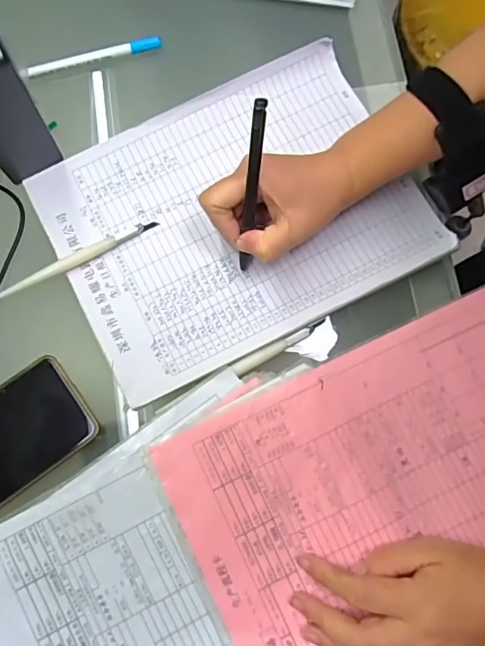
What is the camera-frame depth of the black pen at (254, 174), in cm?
33.9
